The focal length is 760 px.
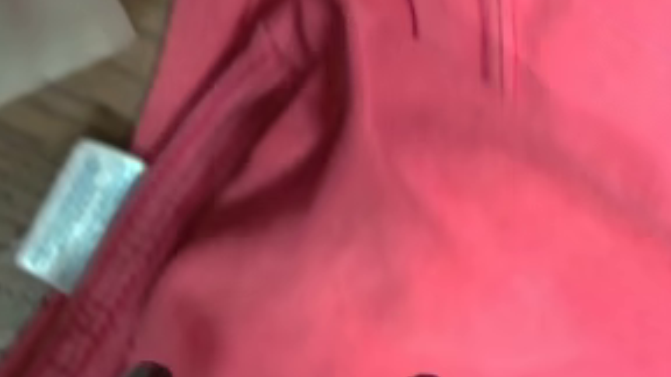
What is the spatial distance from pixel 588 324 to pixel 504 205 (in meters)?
0.035

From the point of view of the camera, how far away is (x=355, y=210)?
0.514 feet

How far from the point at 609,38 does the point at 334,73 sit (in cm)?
5.9

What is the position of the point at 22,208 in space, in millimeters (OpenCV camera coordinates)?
(-63, 4, 150)

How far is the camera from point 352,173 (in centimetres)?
15.4

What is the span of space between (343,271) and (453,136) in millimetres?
36

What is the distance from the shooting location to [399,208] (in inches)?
6.22

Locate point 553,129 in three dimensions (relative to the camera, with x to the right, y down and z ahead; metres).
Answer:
(0.046, -0.013, 0.164)

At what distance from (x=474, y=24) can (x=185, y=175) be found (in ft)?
0.219

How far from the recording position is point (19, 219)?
0.494 ft

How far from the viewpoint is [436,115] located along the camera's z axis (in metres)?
0.158

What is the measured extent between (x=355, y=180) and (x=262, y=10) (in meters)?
0.039

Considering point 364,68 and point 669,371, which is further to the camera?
point 669,371

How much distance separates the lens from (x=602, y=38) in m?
0.160

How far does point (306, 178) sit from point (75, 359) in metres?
0.061

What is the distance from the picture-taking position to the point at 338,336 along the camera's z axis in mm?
162

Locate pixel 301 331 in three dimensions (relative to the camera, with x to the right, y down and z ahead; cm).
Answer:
(-0.7, 3.0, 16.1)

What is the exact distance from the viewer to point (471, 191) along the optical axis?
16.1 centimetres

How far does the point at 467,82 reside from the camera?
0.158 meters
